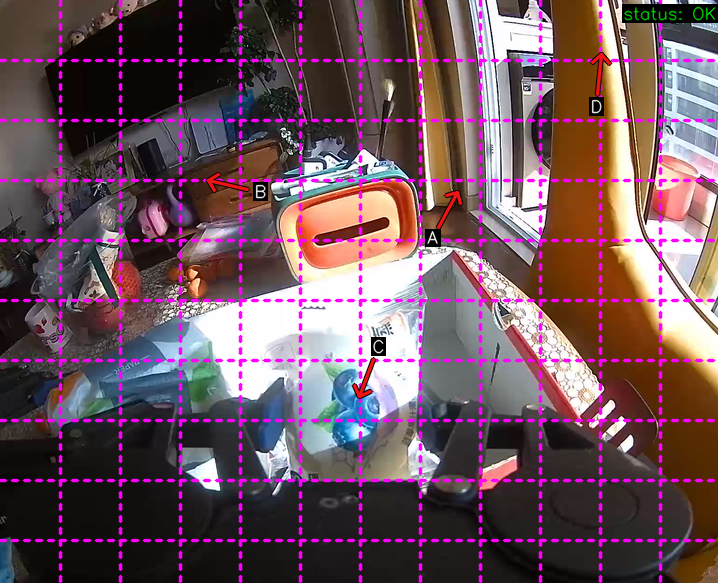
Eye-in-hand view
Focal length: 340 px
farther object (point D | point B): point B
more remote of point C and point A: point A
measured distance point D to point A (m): 1.32
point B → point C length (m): 1.75
